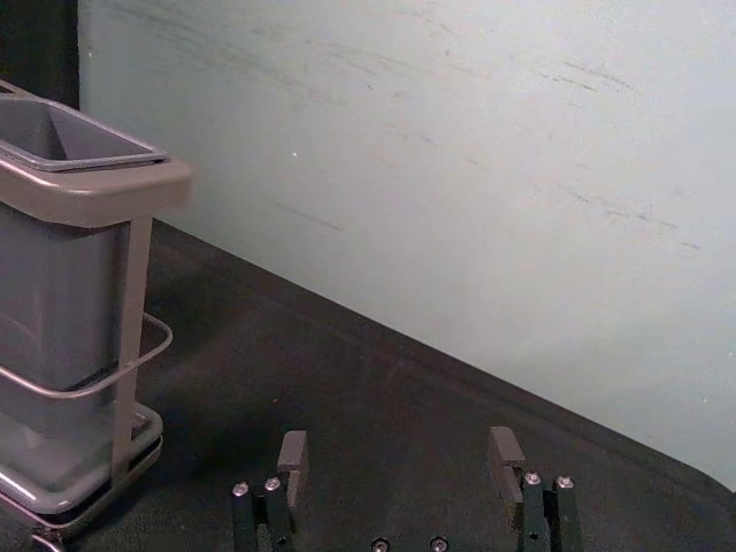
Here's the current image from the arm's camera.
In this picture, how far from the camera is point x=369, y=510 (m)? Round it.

0.26 m

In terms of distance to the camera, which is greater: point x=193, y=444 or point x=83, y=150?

point x=193, y=444

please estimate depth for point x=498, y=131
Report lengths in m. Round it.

0.61 m

